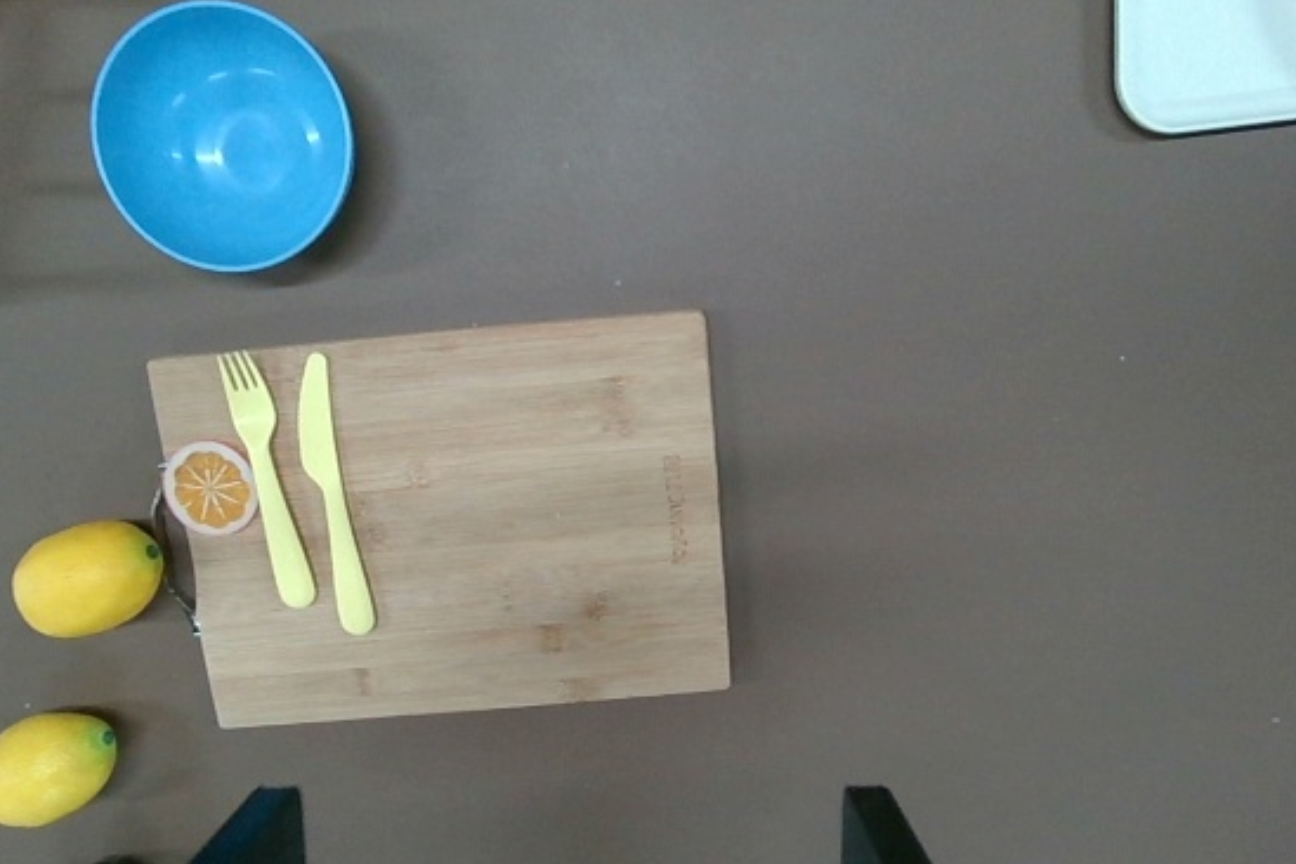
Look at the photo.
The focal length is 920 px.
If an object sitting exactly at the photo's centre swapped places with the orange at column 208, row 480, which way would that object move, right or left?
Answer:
left
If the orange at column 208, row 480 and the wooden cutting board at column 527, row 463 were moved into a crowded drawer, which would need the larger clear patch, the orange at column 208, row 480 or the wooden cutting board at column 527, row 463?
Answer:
the wooden cutting board
